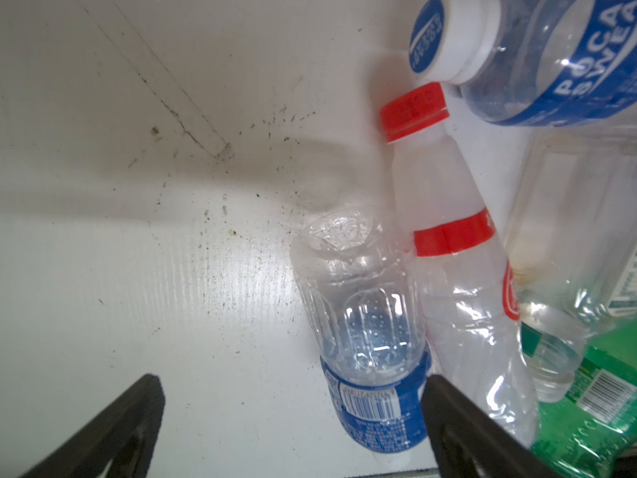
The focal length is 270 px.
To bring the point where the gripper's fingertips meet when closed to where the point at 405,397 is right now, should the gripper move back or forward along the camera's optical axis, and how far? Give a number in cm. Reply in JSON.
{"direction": "forward", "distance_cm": 4.2}

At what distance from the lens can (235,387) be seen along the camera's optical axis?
186 mm

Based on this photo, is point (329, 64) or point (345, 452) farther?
point (345, 452)

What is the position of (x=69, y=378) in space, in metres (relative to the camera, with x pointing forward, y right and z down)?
(0.155, -0.159, 0.083)

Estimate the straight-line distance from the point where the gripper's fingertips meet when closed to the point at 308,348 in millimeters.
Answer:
99

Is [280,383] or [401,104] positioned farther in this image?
[280,383]

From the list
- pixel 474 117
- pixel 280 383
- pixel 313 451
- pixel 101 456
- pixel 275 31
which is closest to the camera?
pixel 101 456

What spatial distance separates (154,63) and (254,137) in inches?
2.15

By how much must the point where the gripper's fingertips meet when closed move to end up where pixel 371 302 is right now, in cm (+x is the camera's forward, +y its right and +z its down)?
(2.5, 3.2, -2.4)

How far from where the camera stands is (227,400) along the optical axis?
0.19m

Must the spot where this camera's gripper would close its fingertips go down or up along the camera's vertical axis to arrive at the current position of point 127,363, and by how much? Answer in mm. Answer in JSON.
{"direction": "down", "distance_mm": 25}

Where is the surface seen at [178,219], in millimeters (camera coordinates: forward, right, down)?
(142, -78, -10)

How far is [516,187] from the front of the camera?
0.18 m

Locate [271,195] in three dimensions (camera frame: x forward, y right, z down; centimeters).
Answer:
(15.0, -2.7, -2.3)

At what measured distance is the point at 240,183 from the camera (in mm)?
144

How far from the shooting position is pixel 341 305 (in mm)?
121

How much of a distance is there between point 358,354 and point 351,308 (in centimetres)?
2.4

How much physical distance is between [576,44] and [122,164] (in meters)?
0.19

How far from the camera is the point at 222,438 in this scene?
0.652 feet

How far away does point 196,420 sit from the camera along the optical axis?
18.7cm

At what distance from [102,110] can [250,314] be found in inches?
5.14

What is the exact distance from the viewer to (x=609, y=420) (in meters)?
0.20

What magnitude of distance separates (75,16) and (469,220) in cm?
19.8

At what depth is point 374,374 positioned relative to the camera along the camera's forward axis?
13.3 centimetres

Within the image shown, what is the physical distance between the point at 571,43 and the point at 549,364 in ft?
0.57

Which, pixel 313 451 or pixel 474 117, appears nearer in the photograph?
pixel 474 117

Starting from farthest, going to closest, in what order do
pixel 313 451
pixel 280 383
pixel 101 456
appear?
pixel 313 451 > pixel 280 383 > pixel 101 456
